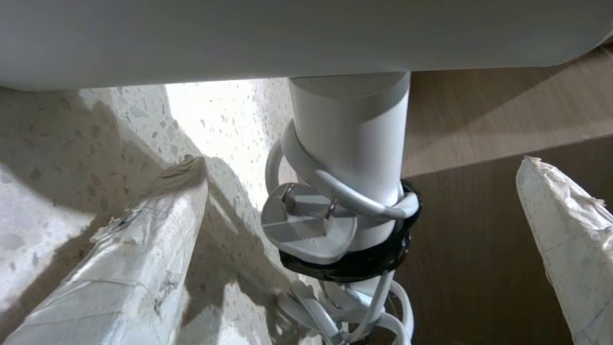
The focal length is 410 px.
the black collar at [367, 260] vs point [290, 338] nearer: the black collar at [367, 260]
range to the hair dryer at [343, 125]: 102 mm
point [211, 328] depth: 142 mm
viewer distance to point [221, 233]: 163 mm
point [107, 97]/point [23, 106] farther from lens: point [107, 97]
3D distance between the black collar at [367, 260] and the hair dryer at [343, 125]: 59 mm
